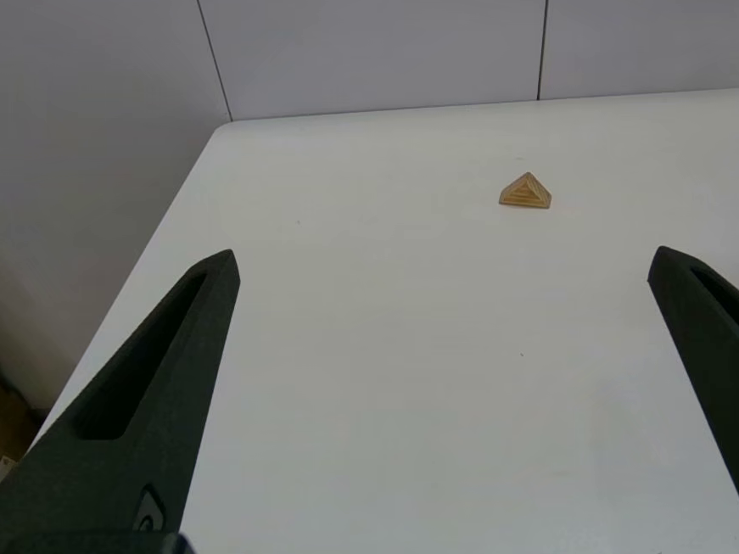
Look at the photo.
[INFO] 3D distance between the surface at 102,400 and the surface at 655,127: 67.3 cm.
[INFO] depth at the surface at 512,198: 51.6 cm.
[INFO] which farther the surface at 160,410 or the surface at 352,456: The surface at 352,456.
[INFO] depth at the surface at 102,400: 8.0 cm.
[INFO] the surface at 318,471 camera distance: 32.2 cm.
[INFO] the surface at 655,127 distance to camera: 61.0 cm.
[INFO] distance the surface at 176,218 to the surface at 318,471: 33.4 cm.
